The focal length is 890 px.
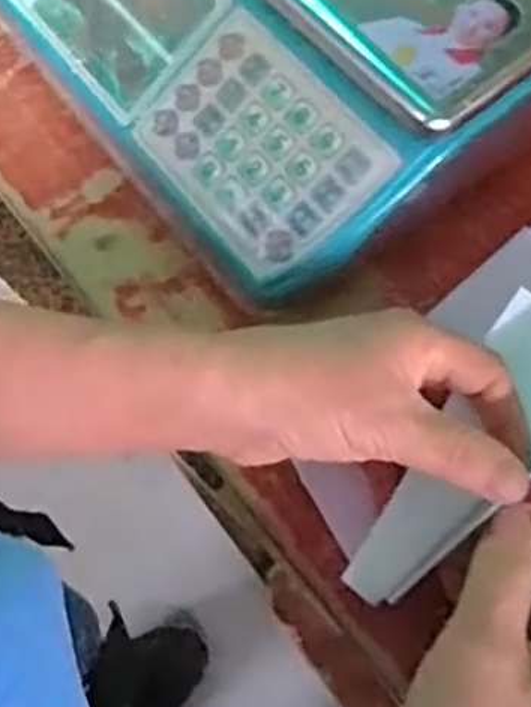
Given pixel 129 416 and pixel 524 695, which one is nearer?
pixel 524 695

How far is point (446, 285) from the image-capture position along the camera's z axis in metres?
0.449

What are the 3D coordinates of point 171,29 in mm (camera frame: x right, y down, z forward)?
(-49, -167, 439)

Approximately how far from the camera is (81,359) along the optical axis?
0.343m

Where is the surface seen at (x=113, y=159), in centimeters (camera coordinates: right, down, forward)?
(-8.4, -10.7, 48.0)

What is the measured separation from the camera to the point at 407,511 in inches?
14.72

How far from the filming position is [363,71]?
391 mm

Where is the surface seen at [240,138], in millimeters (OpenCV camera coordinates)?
(-12, -105, 423)

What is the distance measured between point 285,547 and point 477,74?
0.228 meters

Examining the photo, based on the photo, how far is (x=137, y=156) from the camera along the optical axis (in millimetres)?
450

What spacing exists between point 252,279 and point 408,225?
9.1 centimetres

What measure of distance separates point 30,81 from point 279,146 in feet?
0.591

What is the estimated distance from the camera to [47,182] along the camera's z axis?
0.485m

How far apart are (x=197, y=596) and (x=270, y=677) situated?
13.5 cm

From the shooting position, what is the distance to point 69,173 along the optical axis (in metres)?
0.485

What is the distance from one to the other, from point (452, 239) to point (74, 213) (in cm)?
20.2

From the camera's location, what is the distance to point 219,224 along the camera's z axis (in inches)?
16.93

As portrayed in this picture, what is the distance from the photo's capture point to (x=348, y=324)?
36.9 centimetres

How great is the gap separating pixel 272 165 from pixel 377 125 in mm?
55
